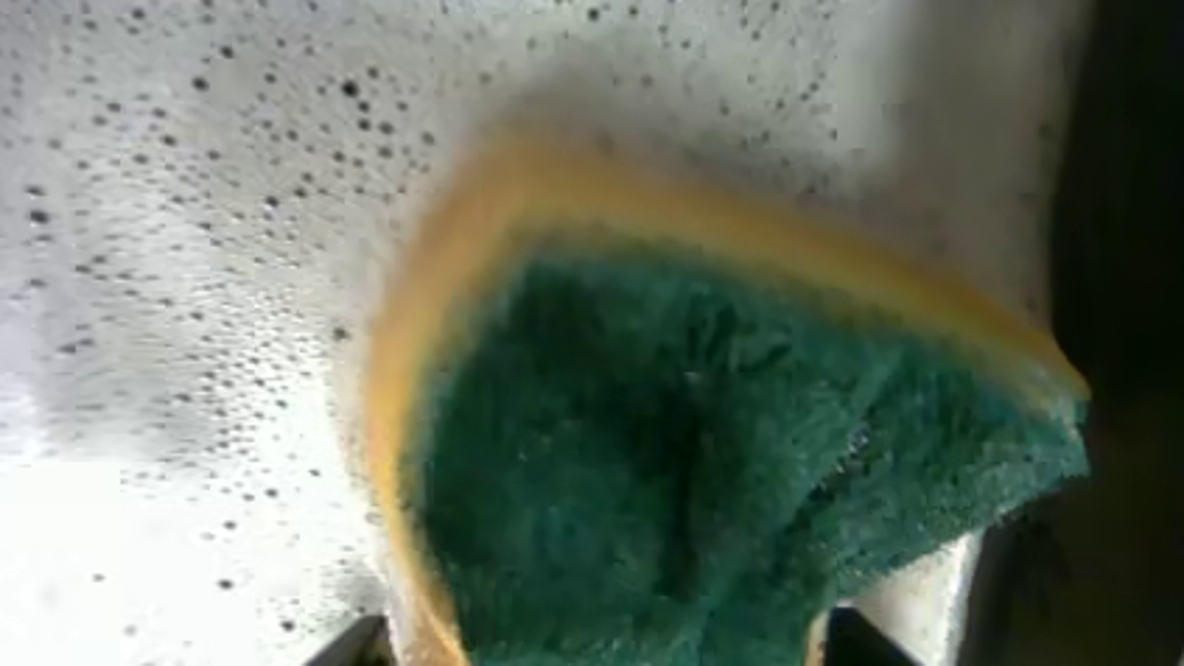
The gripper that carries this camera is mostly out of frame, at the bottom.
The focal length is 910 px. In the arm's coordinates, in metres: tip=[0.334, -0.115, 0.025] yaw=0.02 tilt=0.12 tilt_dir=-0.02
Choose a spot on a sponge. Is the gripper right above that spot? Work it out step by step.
Sponge: at (698, 479)
Where the gripper would land: (607, 662)
Offset right in the picture ≈ 0.008 m
Offset up in the picture ≈ 0.021 m
Picture right, in the arm's axes = (cos(yaw), sin(yaw)) = (cos(0.02), sin(0.02)) = (1.000, 0.020)
Picture up, in the arm's axes = (-sin(yaw), cos(yaw)) = (-0.020, 1.000)
Move = offset right × picture right + offset up × picture up = 0.008 × (1.000, 0.020) + 0.021 × (-0.020, 1.000) = (0.008, 0.021) m
New position = tip + move = (0.334, -0.115) + (0.008, 0.021) = (0.342, -0.094) m
Length of the move = √(0.008² + 0.021²) = 0.022 m
Lined up (within 0.02 m)? 0.022 ≥ 0.02, so no
